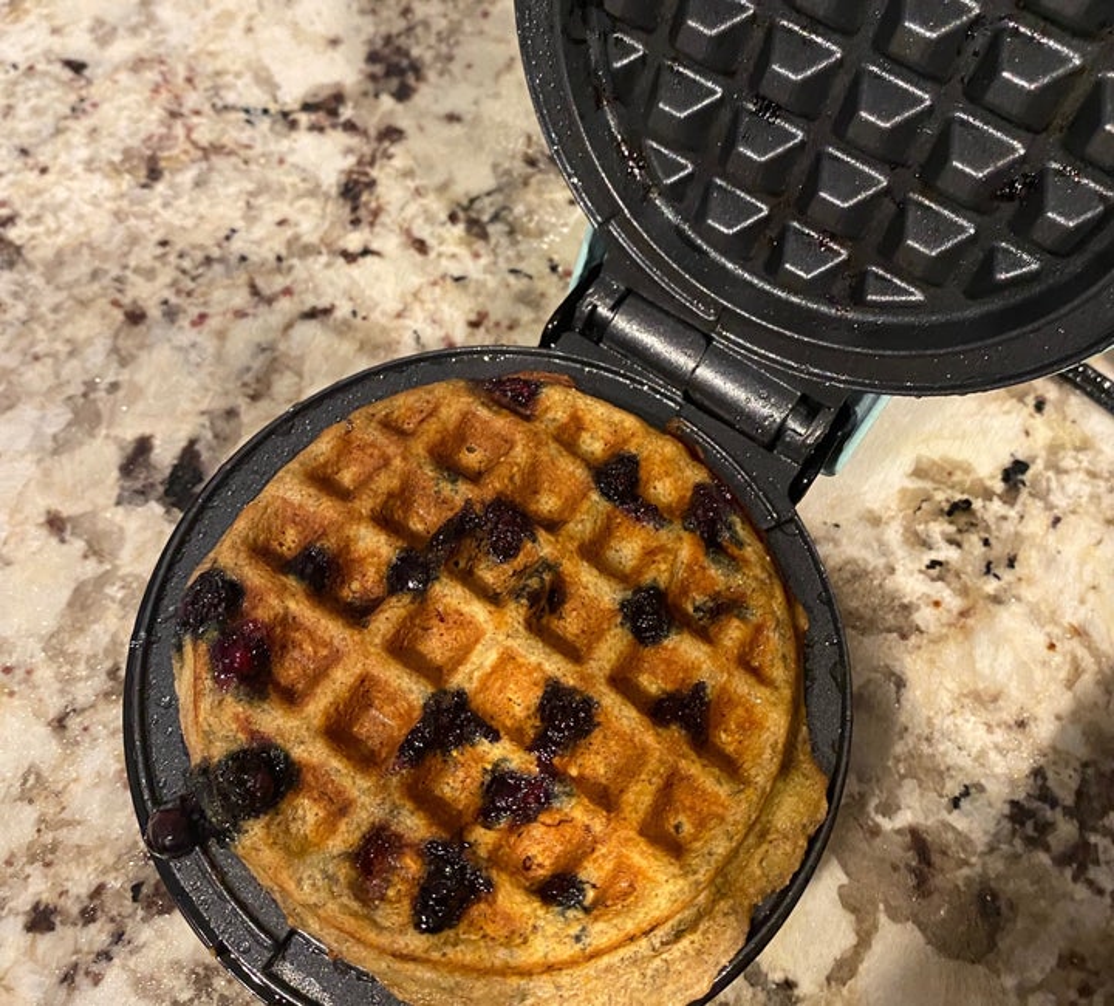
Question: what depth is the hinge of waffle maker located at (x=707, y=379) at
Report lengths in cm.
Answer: 24.1

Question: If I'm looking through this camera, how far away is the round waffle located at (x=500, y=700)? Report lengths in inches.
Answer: 8.5

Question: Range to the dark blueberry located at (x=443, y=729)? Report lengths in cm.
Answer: 21.3

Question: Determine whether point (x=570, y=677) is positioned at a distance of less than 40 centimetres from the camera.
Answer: yes

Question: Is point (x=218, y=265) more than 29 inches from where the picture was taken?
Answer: no

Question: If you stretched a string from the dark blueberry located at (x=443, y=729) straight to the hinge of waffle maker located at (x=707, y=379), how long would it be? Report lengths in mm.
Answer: 75

